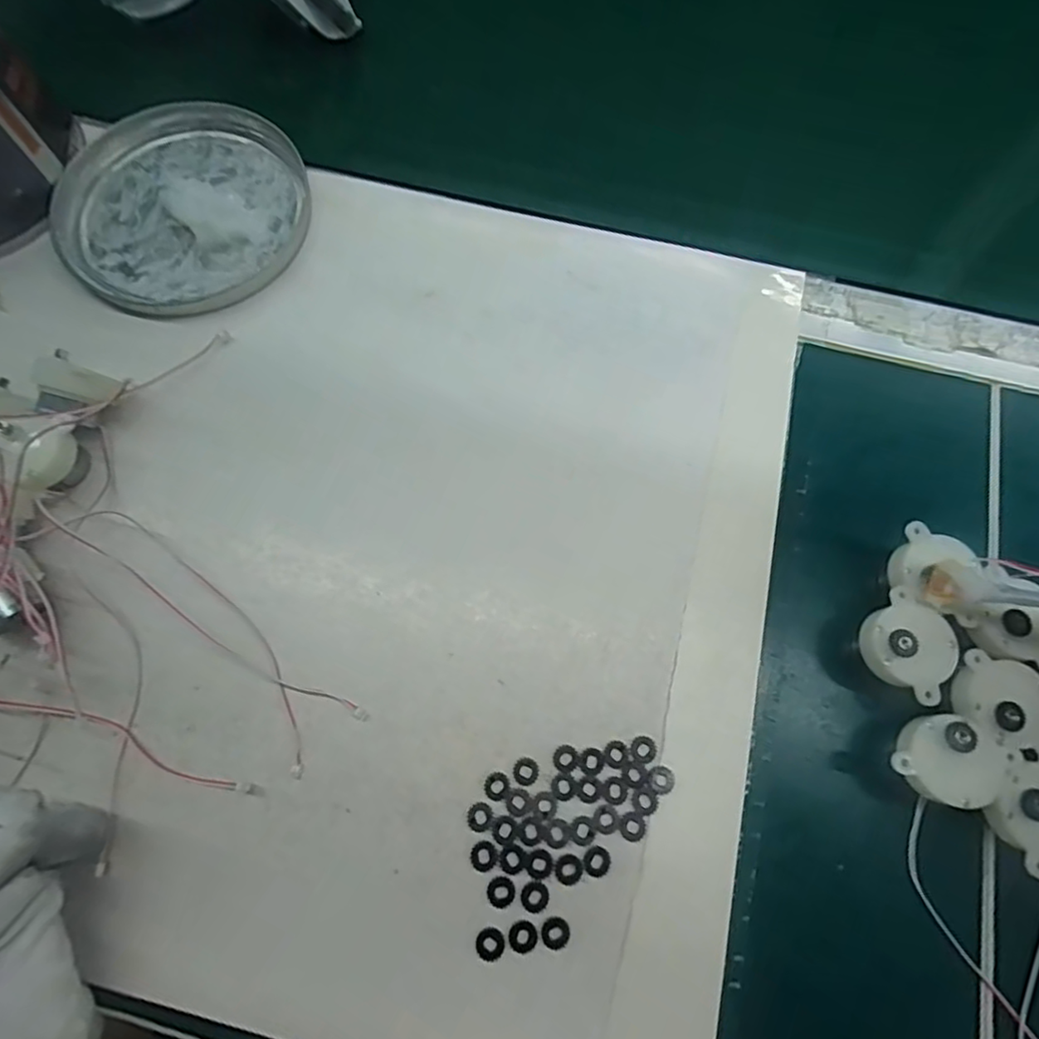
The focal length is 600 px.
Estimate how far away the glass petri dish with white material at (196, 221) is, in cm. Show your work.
Edge pixels: (48, 212), (310, 212)
Actual size ~ 14.1 cm
Size in the image = 310 - 48 = 262 px
Depth = focal length * actual size / size in the image = 600 * 14.1 / 262 = 32.3 cm
